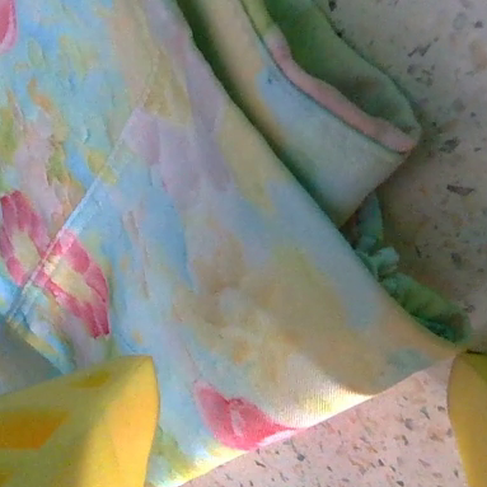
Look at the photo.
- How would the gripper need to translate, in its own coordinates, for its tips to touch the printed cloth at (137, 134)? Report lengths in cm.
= left: 4, up: 3 and forward: 4
